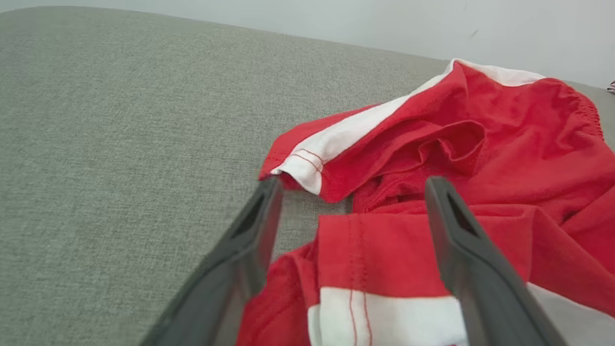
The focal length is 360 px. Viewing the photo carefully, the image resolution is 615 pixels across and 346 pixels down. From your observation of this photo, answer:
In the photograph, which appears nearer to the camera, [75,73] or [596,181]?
[596,181]

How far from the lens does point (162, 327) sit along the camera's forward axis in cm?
6.7

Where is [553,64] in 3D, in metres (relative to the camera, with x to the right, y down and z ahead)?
(0.436, -0.193, 0.588)

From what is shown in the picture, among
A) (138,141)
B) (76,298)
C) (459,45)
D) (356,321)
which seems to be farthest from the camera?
(459,45)

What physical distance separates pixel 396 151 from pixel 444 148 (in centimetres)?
2.7

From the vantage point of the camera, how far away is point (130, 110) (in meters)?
0.253

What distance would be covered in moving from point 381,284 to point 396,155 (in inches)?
3.40

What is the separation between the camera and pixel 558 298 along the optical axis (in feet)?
0.457

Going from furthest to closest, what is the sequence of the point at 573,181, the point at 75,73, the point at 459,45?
the point at 459,45
the point at 75,73
the point at 573,181

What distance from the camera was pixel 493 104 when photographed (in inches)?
10.55

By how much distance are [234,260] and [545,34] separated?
0.679m

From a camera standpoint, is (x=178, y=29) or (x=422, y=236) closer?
(x=422, y=236)

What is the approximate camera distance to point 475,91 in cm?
26.8

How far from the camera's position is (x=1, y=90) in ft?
0.858

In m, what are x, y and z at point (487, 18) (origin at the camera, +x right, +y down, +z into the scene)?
(0.289, -0.251, 0.543)

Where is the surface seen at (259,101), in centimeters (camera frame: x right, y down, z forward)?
(-3.6, -5.4, 27.5)

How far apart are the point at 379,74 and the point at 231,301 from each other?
1.002 ft

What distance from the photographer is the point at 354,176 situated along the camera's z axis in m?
0.197

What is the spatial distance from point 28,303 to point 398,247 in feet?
0.512

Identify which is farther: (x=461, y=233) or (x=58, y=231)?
(x=58, y=231)

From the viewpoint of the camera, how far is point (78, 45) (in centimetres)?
32.0

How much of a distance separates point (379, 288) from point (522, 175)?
139 mm

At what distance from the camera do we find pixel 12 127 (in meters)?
0.233
